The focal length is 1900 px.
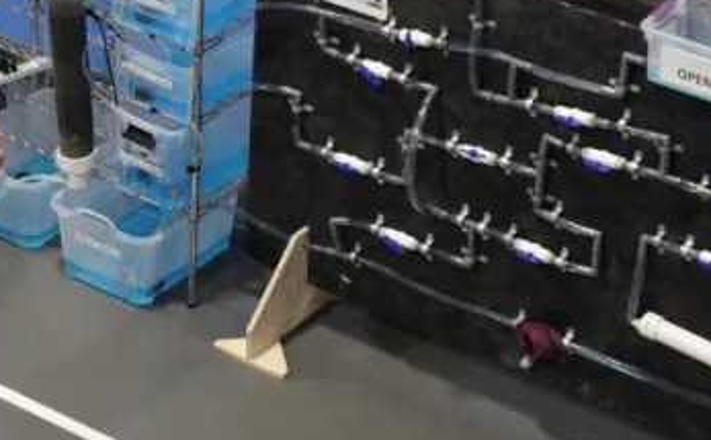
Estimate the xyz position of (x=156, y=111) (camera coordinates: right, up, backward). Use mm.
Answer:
(-621, 340, -5923)

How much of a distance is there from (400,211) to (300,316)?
1.77 feet

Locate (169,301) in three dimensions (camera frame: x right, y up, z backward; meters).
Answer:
(-0.59, -0.26, -6.01)

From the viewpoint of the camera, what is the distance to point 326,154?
5633mm

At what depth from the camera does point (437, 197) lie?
216 inches

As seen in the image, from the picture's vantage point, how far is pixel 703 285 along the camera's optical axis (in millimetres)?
5124

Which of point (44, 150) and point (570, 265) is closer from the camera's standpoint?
point (570, 265)

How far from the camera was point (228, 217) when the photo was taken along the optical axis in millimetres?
6236

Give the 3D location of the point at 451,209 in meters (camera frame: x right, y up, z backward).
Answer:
(0.27, 0.03, -5.48)

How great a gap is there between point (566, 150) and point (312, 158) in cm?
87

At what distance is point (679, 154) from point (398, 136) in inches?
34.1

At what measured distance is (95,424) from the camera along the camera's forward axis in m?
5.43

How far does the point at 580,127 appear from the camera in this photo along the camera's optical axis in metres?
5.11

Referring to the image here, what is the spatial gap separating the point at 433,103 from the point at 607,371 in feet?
2.94

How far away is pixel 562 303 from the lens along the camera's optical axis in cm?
541

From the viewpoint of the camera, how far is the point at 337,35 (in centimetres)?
547

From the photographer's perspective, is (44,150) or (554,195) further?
(44,150)

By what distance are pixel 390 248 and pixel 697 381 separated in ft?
3.21

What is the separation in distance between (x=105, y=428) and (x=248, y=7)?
4.57 feet

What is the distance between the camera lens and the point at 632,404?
17.8 ft
